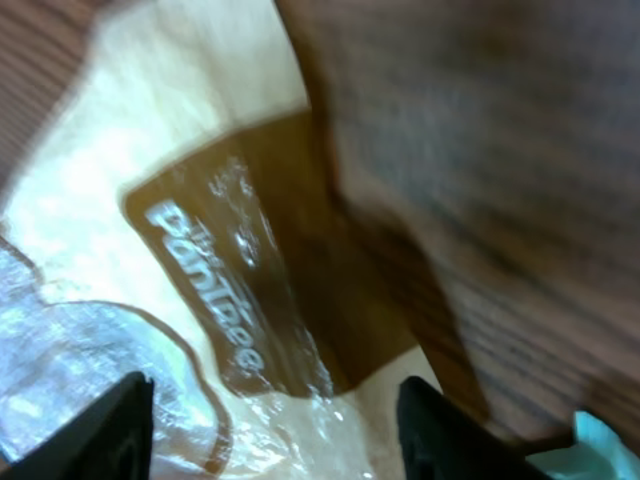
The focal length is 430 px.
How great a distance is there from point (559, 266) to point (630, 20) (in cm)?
5.5

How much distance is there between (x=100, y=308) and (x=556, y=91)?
0.14 metres

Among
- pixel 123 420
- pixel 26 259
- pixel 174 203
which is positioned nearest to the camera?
pixel 123 420

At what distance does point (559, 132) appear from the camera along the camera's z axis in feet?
0.34

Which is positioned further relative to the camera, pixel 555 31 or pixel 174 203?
pixel 174 203

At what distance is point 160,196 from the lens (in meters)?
0.12

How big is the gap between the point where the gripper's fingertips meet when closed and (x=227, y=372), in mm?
42

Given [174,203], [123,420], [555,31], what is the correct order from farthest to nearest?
1. [174,203]
2. [555,31]
3. [123,420]

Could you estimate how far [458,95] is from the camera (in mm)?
109

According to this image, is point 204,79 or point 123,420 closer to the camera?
point 123,420

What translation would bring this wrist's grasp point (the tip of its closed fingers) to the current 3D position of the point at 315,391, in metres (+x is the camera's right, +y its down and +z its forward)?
(0.006, 0.009, 0.030)

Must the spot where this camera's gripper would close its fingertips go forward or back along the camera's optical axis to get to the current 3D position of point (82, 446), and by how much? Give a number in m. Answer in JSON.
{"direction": "back", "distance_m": 0.036}

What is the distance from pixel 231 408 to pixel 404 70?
111 mm

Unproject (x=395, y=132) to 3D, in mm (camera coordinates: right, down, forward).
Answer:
(20, -29, 116)

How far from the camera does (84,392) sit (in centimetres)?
14.8

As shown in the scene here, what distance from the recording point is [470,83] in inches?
4.22

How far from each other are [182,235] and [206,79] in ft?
0.14

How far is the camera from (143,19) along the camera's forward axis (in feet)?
0.39

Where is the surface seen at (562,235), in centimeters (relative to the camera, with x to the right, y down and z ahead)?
(5.9, -0.1, 11.0)

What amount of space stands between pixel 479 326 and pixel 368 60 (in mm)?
78

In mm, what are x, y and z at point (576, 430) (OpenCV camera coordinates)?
(69, 51, 122)

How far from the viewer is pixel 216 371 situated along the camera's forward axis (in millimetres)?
132

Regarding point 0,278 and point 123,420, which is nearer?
point 123,420

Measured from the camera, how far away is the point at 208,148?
117 millimetres

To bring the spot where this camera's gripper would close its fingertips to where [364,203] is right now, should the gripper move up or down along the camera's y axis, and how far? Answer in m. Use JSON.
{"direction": "up", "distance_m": 0.045}

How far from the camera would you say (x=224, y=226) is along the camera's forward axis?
4.67 inches
